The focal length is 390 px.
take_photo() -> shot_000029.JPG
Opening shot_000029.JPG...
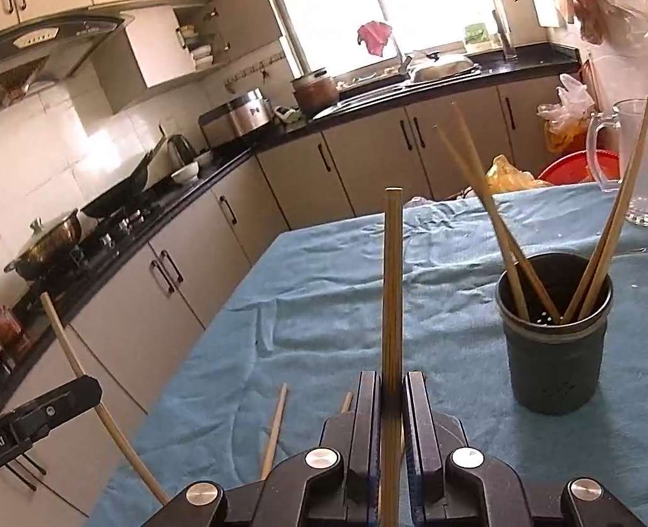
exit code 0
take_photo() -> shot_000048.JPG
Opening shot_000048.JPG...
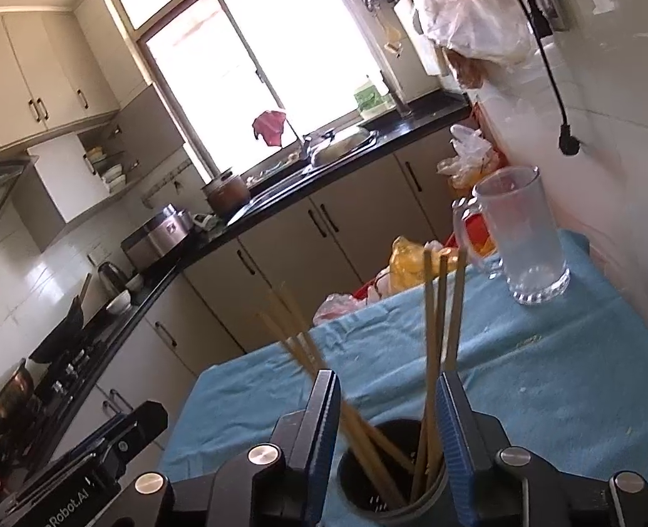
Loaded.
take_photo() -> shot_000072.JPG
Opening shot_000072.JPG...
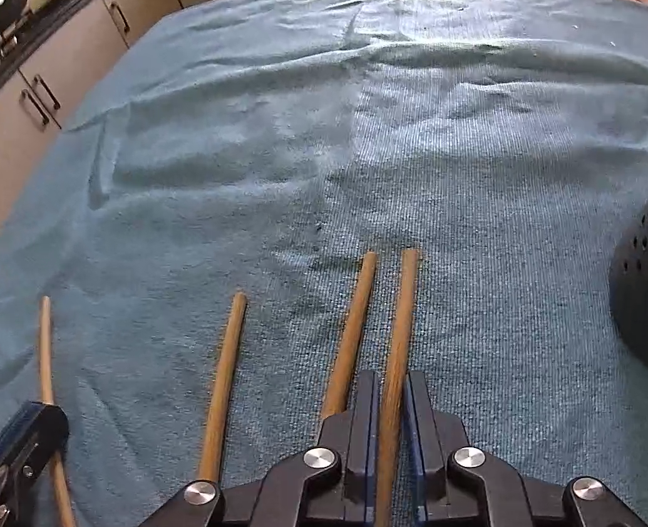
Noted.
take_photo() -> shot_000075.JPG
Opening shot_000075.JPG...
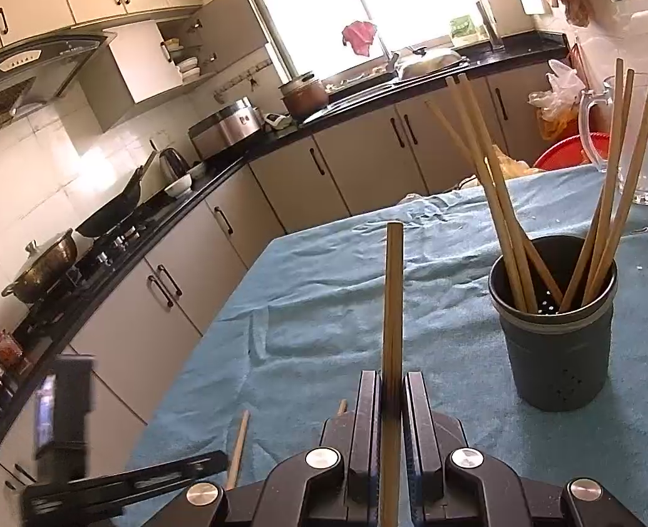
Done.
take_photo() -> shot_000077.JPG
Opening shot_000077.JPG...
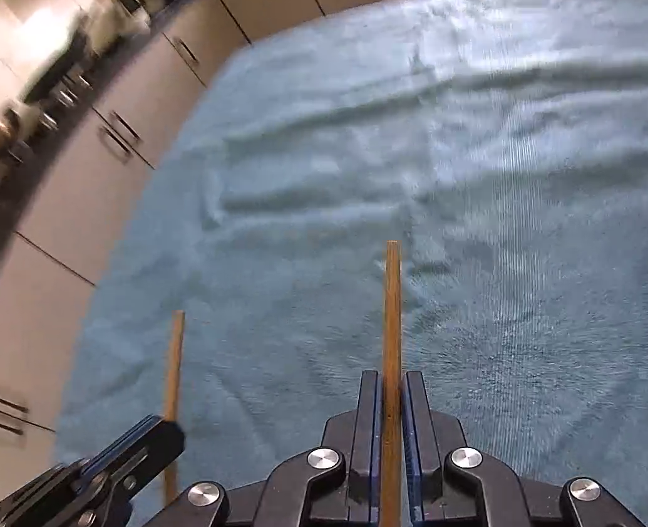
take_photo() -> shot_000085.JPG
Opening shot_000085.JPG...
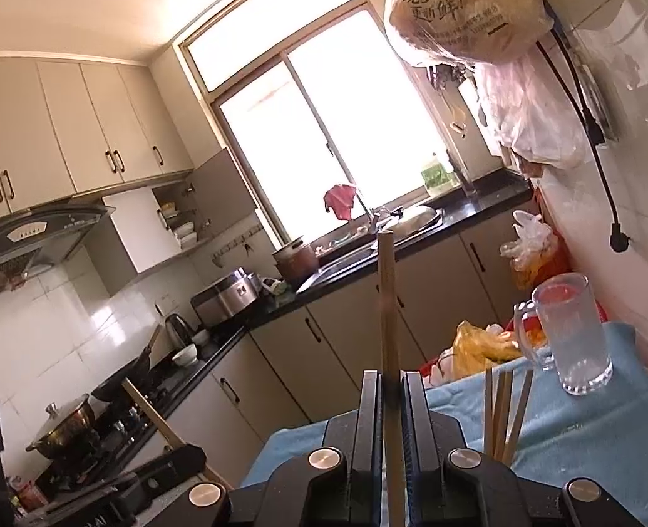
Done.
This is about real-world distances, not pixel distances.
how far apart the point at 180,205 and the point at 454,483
around 252 centimetres
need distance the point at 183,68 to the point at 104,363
around 179 centimetres
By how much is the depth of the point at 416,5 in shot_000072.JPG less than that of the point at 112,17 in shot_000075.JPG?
99 centimetres
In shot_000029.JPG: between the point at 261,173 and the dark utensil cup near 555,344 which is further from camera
the point at 261,173
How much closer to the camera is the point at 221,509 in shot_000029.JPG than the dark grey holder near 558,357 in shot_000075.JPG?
12 centimetres
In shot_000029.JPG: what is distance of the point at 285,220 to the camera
around 189 centimetres
